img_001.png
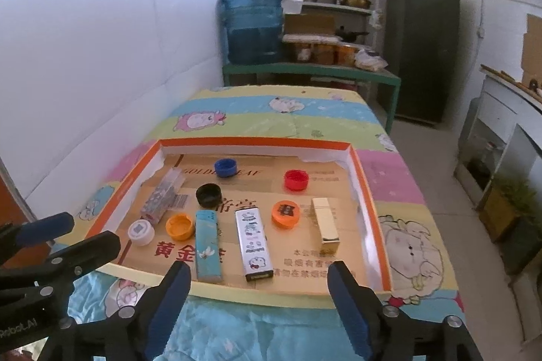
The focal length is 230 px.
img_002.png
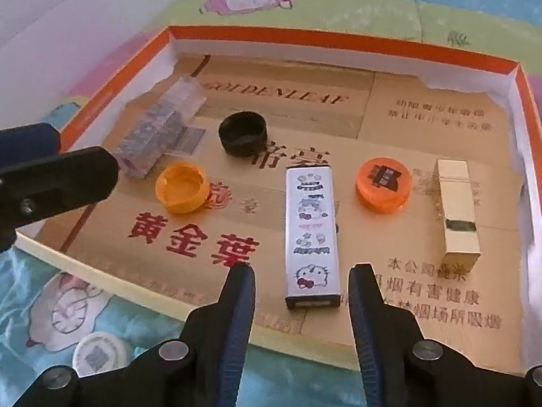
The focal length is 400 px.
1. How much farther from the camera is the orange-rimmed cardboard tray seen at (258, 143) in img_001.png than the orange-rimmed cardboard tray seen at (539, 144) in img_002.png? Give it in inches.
5.3 in
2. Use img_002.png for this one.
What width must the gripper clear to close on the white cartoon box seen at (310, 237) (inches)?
1.0 in
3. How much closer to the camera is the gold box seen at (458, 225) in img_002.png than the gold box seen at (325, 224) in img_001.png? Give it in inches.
1.6 in
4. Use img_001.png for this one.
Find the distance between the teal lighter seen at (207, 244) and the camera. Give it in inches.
8.6 in
